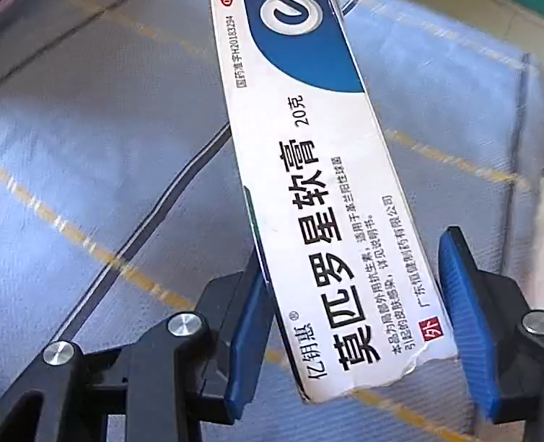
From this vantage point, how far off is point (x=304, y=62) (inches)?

4.8 in

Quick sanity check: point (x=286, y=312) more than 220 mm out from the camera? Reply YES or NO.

NO

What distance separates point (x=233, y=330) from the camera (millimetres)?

85 mm

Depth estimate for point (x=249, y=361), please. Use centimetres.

8.6 cm

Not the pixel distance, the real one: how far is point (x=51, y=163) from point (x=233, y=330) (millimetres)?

180 mm

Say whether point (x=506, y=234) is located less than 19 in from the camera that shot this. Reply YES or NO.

YES

